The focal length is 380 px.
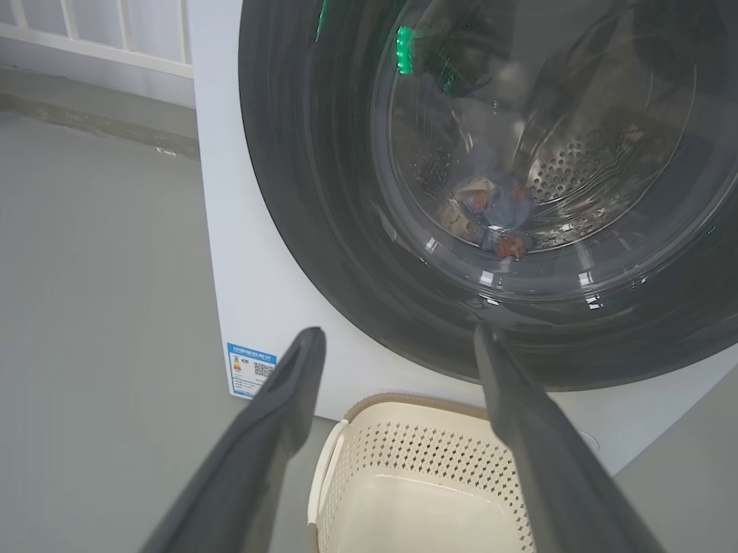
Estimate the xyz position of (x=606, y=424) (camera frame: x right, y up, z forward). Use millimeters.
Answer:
(298, -187, 443)

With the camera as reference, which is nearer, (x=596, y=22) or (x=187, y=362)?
(x=596, y=22)

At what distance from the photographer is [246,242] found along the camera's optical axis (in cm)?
40.3

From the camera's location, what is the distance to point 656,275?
303 mm

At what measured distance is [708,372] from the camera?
1.207 ft

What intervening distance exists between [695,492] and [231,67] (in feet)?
2.679

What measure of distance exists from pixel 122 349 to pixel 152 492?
0.824 feet

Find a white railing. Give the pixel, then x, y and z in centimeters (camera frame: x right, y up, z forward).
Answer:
[72, 31], at (-86.4, 71.5, 112.6)

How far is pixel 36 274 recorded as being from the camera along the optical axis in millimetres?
727

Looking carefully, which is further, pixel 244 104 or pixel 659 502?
pixel 659 502

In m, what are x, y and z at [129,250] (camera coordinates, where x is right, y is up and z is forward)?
(-0.494, 0.054, 0.830)

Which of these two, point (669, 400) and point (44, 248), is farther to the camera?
point (44, 248)

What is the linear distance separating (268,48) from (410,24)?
4.05 inches

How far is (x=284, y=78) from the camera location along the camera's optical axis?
27.3cm

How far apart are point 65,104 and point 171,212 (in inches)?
22.11

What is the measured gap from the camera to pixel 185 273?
0.789m

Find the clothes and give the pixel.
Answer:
[490,216]

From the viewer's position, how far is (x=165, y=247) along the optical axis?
0.850 m

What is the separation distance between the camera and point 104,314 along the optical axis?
683 millimetres
